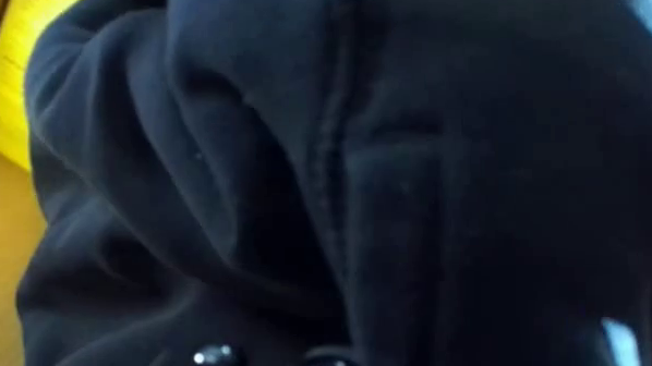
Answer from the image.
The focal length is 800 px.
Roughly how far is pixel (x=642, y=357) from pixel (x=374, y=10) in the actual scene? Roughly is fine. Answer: About 2 inches, straight-line.
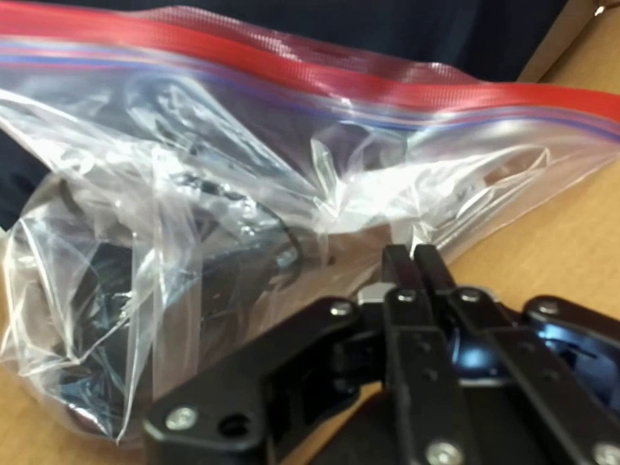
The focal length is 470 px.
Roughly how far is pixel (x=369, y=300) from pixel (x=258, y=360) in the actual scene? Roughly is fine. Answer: About 2 inches, straight-line.
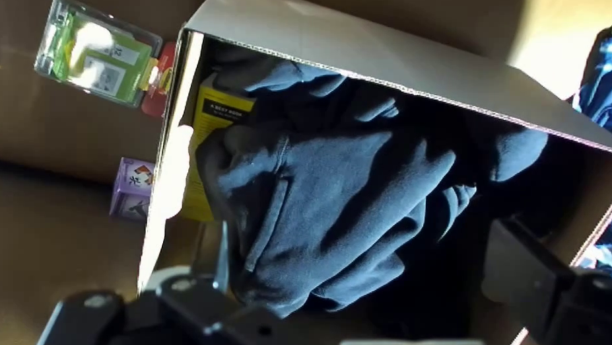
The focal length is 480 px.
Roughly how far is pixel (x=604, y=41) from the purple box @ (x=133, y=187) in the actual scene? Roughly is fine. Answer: About 26 inches, straight-line.
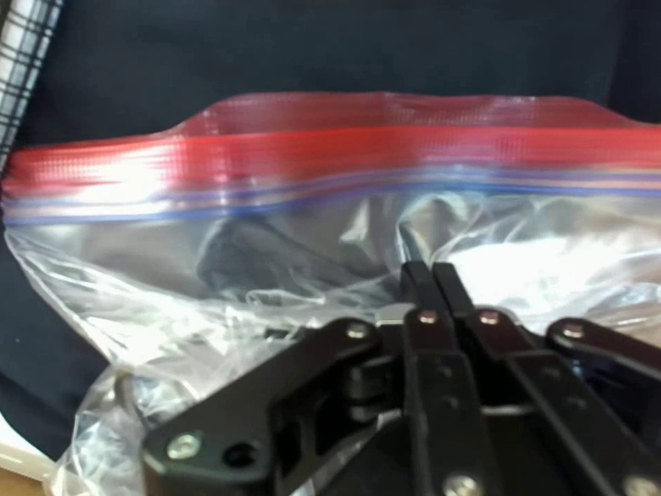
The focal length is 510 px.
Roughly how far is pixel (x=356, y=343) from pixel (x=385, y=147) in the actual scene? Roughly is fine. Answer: About 3 inches, straight-line.
